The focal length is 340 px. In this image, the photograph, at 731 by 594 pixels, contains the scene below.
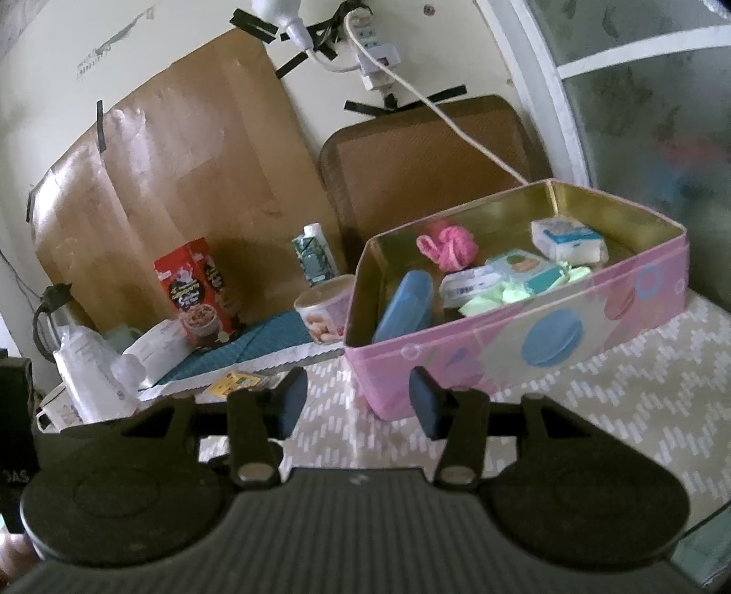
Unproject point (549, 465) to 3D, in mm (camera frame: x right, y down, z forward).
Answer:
(38, 34, 53)

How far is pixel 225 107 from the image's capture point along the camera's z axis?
1.672ft

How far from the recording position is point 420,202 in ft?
1.784

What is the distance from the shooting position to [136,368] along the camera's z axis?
0.427 meters

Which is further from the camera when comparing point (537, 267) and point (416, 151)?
point (416, 151)

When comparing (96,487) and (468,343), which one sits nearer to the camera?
(96,487)

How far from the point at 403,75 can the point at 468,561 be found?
2.064 ft

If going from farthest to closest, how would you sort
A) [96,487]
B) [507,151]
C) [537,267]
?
1. [507,151]
2. [537,267]
3. [96,487]

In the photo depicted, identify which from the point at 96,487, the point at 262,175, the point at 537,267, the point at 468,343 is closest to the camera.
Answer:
the point at 96,487

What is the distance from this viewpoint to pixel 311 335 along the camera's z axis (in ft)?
1.366

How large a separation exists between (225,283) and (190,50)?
478mm

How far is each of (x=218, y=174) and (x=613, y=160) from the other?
679 millimetres

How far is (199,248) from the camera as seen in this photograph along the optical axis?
54.5 cm

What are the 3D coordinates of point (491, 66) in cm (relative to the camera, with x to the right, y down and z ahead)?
(24.7, -41.8, 48.7)

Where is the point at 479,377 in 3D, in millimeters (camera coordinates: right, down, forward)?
(84, 57, 218)

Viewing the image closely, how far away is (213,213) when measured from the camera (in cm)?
58.5

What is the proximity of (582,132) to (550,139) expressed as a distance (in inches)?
2.69

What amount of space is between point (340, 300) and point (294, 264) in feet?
0.846

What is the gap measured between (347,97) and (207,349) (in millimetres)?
505

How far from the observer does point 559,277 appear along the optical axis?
0.855 feet

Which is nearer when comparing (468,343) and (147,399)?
(468,343)

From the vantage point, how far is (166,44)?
45.6 cm

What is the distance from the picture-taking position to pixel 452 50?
48.0 centimetres
